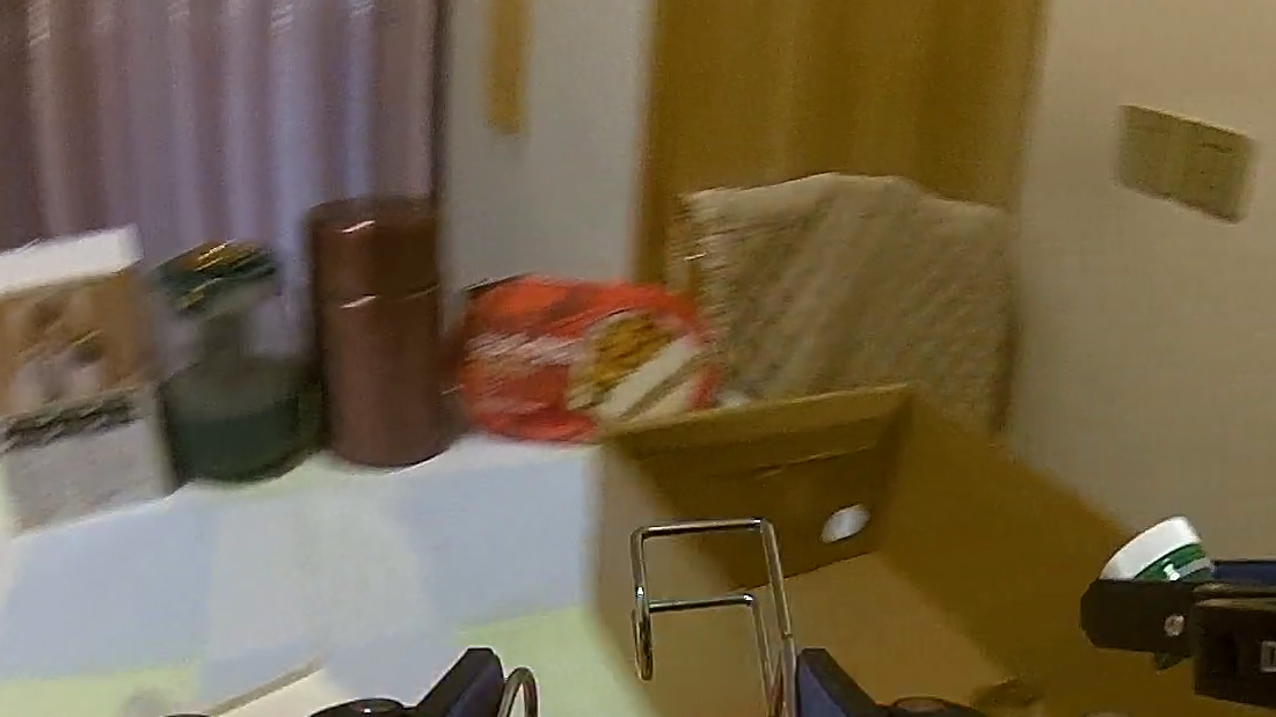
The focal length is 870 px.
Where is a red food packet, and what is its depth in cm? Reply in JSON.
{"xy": [559, 359], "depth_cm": 67.5}
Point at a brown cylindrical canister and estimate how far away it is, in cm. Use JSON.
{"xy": [372, 250], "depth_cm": 57.5}
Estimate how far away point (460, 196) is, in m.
1.319
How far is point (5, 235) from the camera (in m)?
1.090
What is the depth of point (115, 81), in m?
1.125
